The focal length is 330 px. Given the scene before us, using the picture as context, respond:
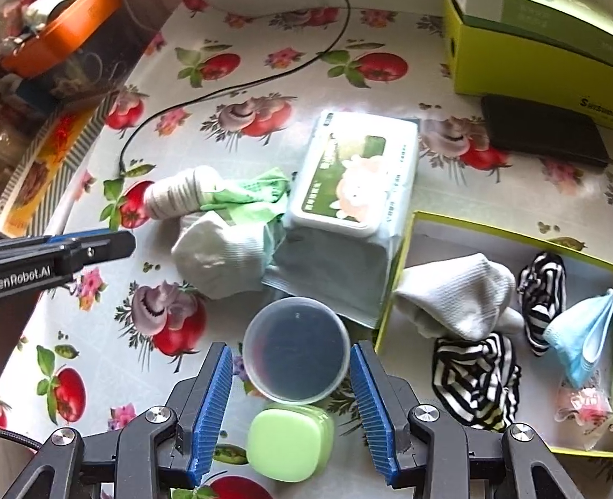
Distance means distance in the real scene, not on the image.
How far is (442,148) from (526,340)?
199 millimetres

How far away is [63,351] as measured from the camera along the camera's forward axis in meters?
0.317

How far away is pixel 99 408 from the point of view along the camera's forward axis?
278mm

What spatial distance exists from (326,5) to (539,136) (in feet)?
1.266

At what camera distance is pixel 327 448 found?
0.192 meters

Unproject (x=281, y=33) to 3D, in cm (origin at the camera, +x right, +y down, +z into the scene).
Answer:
(-3.6, -35.3, 45.5)

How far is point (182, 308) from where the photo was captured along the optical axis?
0.984 ft

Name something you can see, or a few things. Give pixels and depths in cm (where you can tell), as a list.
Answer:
- round plastic tub (295, 349): 20.5 cm
- blue mask (581, 335)
- rolled striped white sock (180, 193): 30.5 cm
- yellow-green carton (526, 68): 26.1 cm
- green lidded case (290, 443): 17.9 cm
- black wallet (544, 136): 27.7 cm

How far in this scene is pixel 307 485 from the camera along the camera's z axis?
21.5 centimetres

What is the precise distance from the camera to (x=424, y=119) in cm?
32.6

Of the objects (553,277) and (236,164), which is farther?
(236,164)

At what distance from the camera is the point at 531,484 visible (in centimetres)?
4.6

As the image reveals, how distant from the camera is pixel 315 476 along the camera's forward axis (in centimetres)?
21.7

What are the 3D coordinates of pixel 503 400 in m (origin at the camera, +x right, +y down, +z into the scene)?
(0.137, 0.101, 0.179)

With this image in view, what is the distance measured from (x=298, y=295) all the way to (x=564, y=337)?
0.682 ft

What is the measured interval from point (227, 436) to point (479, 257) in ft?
0.796

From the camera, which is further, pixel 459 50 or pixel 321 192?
pixel 459 50
